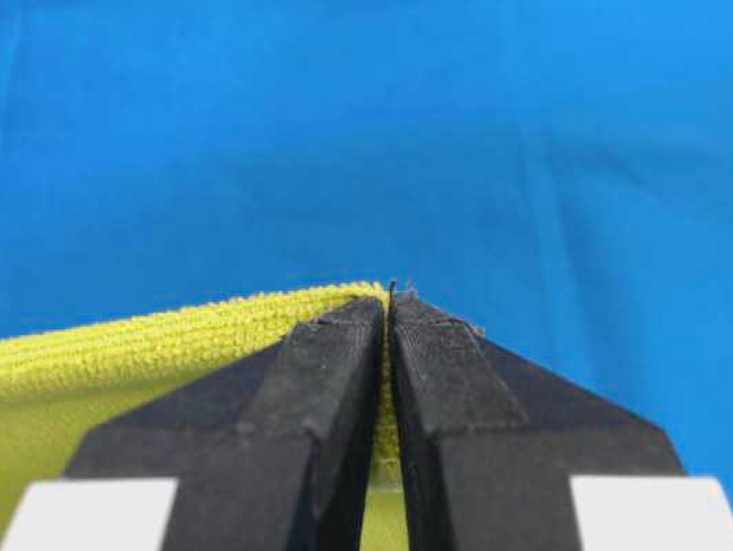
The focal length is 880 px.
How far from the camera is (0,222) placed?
35.6 centimetres

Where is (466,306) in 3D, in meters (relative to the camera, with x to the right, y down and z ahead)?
(0.036, 0.011, 0.315)

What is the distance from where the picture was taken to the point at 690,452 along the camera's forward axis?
0.906 ft

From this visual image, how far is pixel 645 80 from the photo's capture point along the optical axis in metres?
0.35

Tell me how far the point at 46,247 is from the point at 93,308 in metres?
0.04

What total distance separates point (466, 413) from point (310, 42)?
1.021 feet

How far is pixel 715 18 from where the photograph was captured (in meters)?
0.35

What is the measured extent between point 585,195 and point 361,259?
3.43 inches

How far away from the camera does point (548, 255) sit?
1.050 ft

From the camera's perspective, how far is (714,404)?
0.28m

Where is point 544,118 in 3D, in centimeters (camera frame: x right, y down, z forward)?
(7.0, -6.2, 34.6)

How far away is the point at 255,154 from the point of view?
0.36 m

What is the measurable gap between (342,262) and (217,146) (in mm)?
77

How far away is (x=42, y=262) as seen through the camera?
346 mm

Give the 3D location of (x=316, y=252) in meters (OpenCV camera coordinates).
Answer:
(-0.019, -0.009, 0.332)

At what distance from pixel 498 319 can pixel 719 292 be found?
0.08 meters

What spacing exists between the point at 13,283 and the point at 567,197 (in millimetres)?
216

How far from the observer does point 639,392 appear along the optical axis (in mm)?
290
